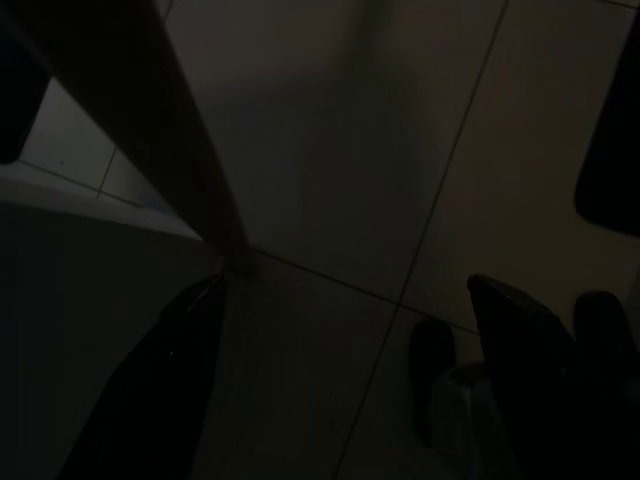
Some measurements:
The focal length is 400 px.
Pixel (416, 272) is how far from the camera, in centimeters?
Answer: 69.2 centimeters.
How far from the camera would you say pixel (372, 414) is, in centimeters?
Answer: 67.9 centimeters.
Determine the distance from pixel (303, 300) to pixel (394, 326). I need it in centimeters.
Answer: 16.5 centimeters.
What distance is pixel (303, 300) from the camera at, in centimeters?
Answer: 71.3 centimeters.
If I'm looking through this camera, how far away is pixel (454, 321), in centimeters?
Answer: 67.7 centimeters.
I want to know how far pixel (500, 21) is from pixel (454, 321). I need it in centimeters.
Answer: 54.4 centimeters.
